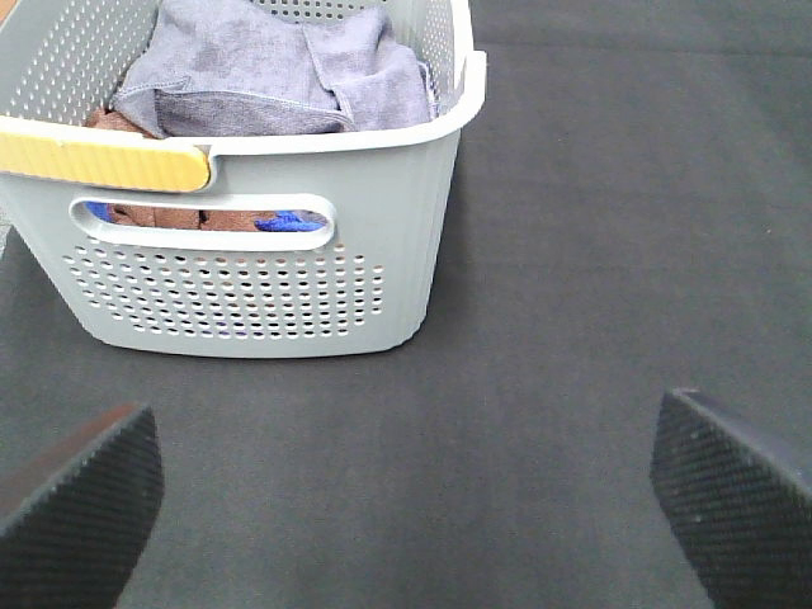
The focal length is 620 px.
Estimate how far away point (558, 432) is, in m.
0.391
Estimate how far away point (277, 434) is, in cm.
38.3
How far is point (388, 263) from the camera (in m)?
0.339
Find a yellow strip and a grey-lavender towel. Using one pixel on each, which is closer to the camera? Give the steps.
Yellow strip: at (102, 157), depth ≈ 25.9 cm
Grey-lavender towel: at (273, 71), depth ≈ 51.2 cm
Depths: 25.9 < 51.2
Closer: yellow strip
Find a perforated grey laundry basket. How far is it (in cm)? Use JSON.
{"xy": [254, 293], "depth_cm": 34.6}
